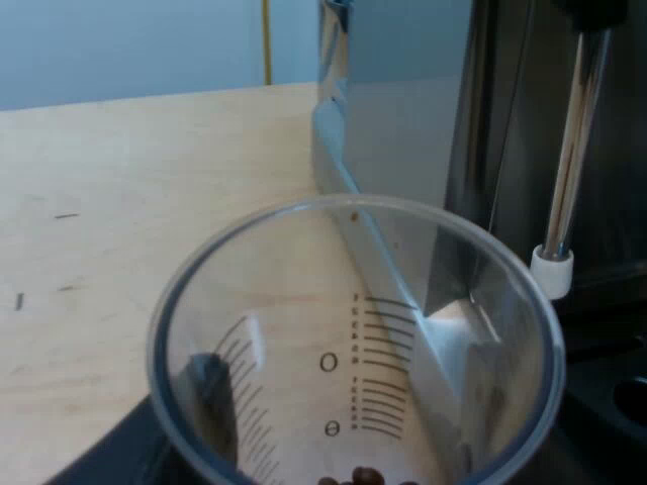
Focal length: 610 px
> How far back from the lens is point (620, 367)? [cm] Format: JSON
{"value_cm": 21.0}
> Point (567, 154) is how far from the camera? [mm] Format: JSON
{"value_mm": 172}
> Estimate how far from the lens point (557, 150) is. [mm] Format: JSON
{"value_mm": 186}
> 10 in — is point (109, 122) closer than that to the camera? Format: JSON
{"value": false}
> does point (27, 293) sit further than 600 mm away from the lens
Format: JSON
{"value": false}
